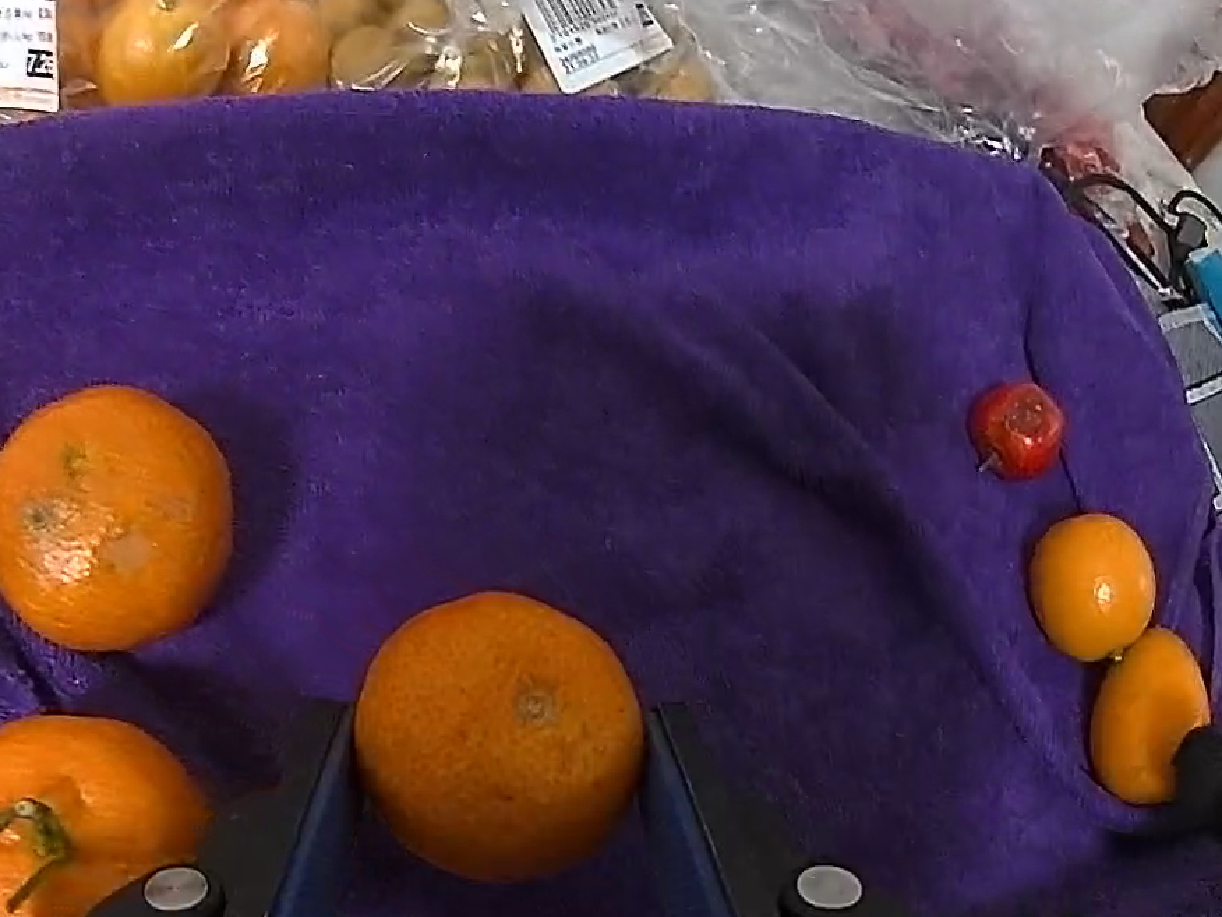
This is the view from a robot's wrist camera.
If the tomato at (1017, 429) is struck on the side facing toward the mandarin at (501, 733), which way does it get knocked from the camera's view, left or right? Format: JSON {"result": "right"}
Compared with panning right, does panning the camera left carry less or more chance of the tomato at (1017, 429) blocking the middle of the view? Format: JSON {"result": "less"}
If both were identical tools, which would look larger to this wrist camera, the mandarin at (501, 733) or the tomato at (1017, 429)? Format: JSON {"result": "the mandarin"}
